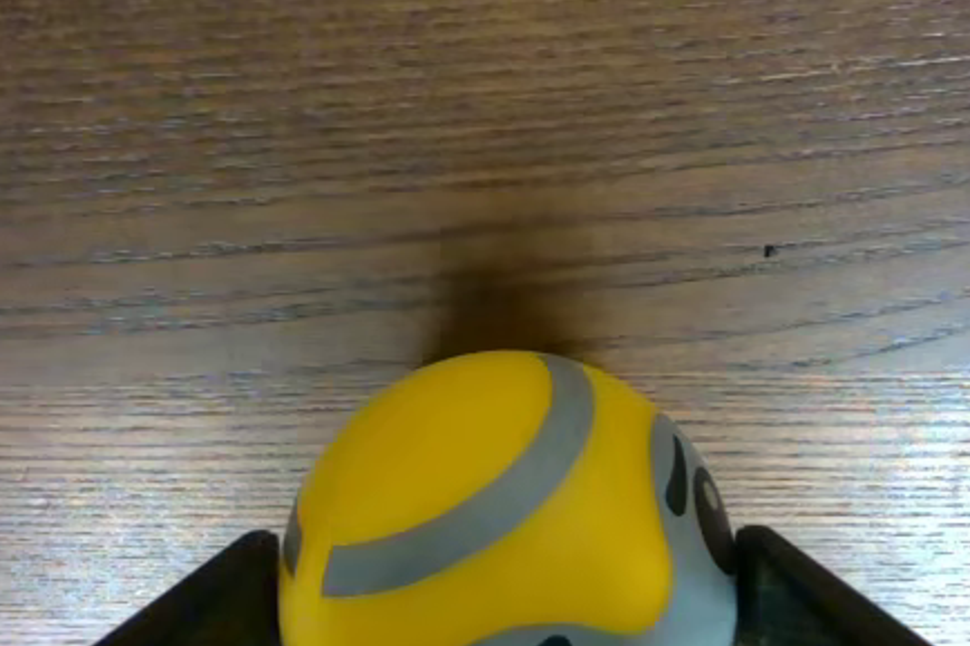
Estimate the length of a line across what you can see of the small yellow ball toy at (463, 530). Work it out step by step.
Real size ≈ 5.5 cm
Opposite edges: (287, 530), (729, 530)
Size in pixels = 729 - 287 = 442 px
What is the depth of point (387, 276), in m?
0.118
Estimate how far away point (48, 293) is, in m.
0.122
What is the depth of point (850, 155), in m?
0.110
